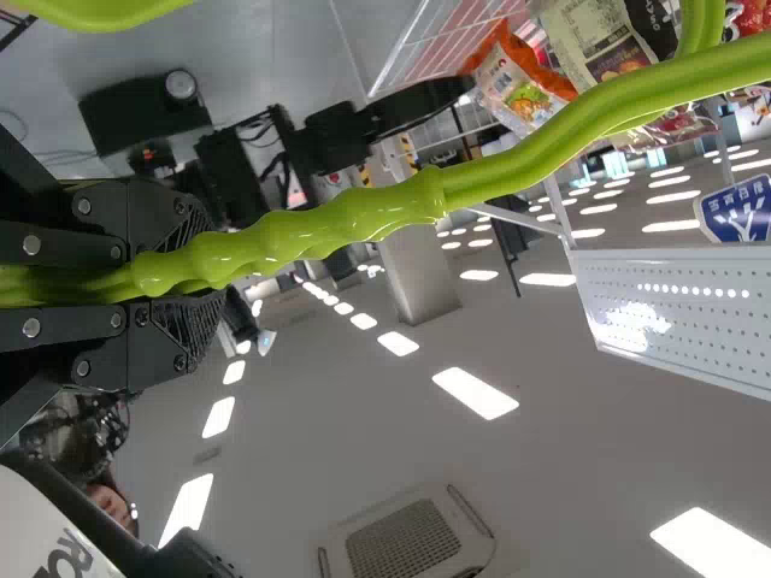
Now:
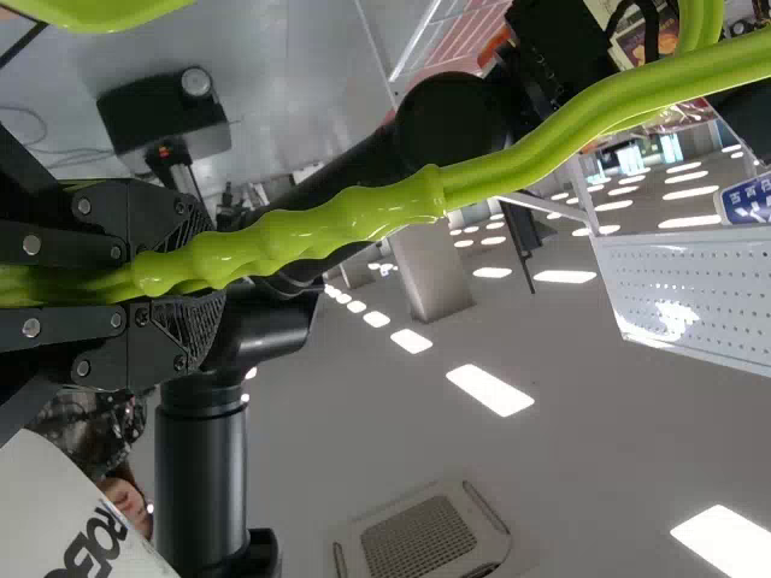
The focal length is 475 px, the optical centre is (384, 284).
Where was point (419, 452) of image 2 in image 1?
[405, 455]
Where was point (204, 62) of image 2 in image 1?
[189, 64]
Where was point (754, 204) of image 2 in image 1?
[732, 211]
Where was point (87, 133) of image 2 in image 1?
[68, 134]
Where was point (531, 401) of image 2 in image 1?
[516, 404]
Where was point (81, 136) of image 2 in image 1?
[62, 137]
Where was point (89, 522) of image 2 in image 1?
[51, 554]
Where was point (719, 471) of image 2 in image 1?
[698, 473]
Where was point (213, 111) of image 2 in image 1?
[198, 114]
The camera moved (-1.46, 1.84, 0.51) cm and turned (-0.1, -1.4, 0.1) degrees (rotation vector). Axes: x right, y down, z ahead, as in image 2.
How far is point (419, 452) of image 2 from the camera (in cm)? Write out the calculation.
Match in image 1: (405, 455)
Lens distortion: small
Without the rotation = (405, 455) rotated by (0.1, 1.4, -0.1) degrees = (417, 454)
Disparity in x = 417 - 419 = -2 px, too small to triangulate
Depth by eye: about 311.9 cm
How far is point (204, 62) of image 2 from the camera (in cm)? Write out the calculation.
Match in image 1: (189, 64)
Lens distortion: small
Without the rotation = (189, 64) rotated by (0.1, 1.4, -0.1) degrees = (202, 65)
Disparity in y = 65 - 62 = 3 px, too small to triangulate
Depth by eye: about 250.4 cm
